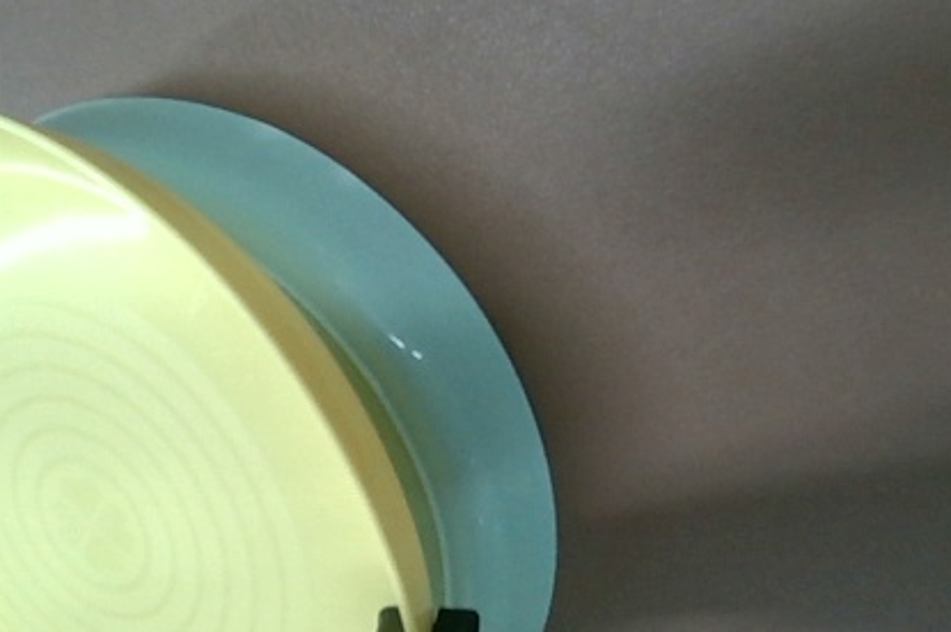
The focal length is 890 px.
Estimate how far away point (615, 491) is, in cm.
17.9
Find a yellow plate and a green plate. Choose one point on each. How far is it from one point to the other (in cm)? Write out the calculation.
Yellow plate: pixel (51, 479), depth ≈ 18.6 cm
Green plate: pixel (422, 314), depth ≈ 17.8 cm
Offset in the image plane ≈ 8.6 cm
Depth offset = 18.6 − 17.8 = 0.8 cm
Straight-line distance = √(offset in the image plane² + depth offset²) = √(8.6² + 0.8²) = 8.6 cm
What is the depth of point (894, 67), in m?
0.136
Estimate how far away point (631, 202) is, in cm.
15.8
